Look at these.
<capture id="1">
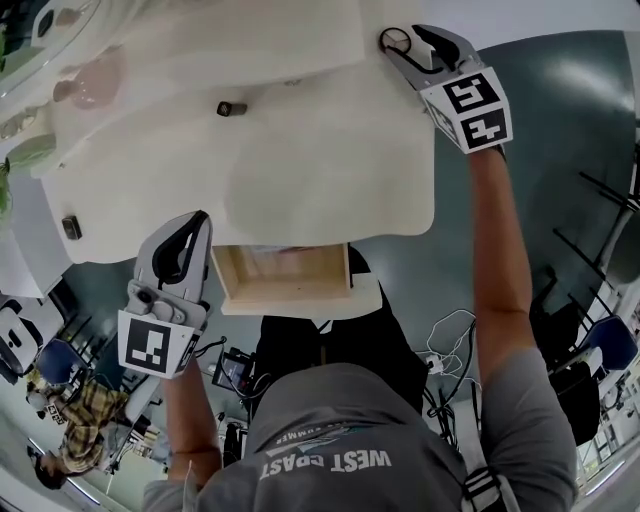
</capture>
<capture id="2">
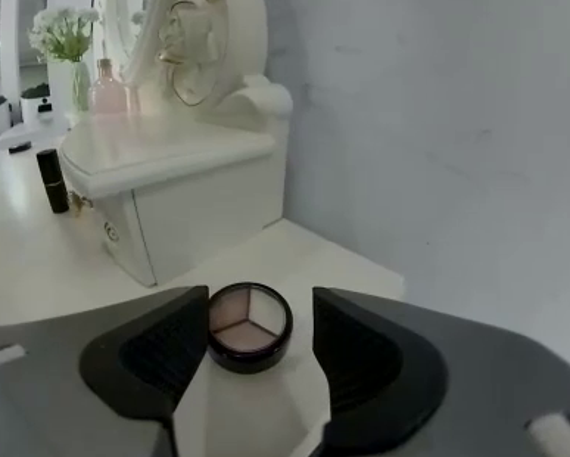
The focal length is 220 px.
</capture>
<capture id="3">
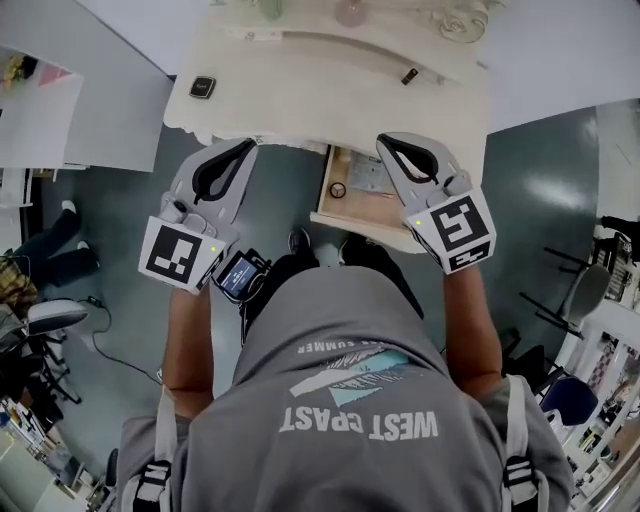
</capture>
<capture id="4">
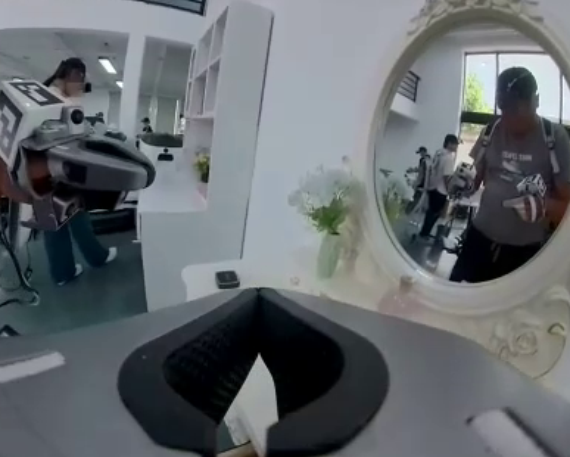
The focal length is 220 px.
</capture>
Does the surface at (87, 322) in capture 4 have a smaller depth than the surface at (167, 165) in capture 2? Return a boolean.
False
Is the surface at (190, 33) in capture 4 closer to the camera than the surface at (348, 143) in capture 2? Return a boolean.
False
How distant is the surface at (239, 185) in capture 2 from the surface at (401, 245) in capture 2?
0.142 metres.
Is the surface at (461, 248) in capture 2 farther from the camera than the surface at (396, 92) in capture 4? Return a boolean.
False
